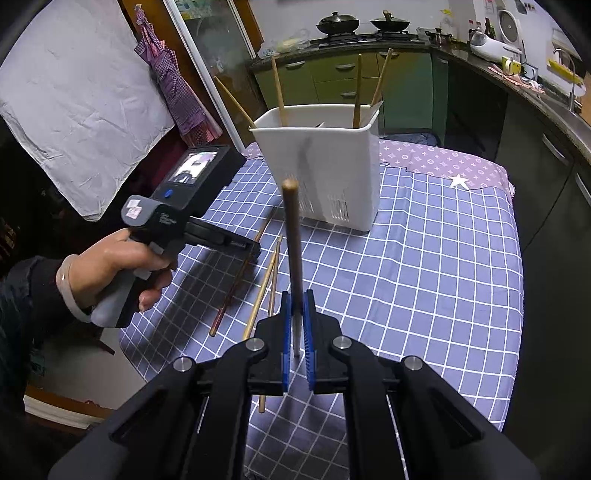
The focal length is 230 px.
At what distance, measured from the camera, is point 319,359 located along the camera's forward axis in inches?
2.87

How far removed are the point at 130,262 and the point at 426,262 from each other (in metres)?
0.323

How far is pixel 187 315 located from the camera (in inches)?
11.98

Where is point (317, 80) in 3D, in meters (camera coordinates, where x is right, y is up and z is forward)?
(0.158, 1.126, 1.330)

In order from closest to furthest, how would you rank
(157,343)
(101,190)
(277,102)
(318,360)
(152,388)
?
(152,388) < (318,360) < (157,343) < (101,190) < (277,102)

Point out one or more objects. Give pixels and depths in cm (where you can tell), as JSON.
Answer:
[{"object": "white utensil holder", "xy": [325, 165], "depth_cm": 24.0}, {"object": "dark chopstick", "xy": [293, 240], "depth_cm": 9.1}, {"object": "checked tablecloth", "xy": [425, 289], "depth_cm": 23.7}, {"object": "white sheet", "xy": [71, 91]}]

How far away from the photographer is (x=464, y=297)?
0.697 ft

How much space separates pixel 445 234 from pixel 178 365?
32.5 cm

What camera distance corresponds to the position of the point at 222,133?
123.5 centimetres

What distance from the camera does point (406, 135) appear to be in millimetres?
1550

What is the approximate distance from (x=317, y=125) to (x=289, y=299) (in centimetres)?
22.9

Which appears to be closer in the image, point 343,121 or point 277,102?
point 343,121

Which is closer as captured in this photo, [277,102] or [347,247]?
[347,247]

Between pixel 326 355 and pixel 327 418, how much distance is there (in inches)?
7.09

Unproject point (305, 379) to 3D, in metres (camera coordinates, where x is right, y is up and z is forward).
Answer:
(0.011, -0.151, 0.216)

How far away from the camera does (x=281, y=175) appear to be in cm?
29.3

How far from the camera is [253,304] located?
0.950 feet

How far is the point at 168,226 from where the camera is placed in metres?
0.169
